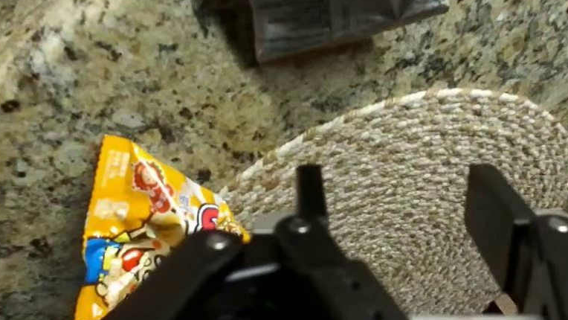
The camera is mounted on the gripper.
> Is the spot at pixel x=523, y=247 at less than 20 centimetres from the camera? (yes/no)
yes
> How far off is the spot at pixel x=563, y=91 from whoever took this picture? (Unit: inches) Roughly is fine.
14 inches
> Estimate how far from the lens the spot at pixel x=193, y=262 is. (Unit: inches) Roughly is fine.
4 inches
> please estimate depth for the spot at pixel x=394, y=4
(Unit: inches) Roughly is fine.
10 inches
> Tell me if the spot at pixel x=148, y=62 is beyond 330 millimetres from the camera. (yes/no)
no
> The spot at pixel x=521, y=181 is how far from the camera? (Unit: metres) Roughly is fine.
0.40 metres
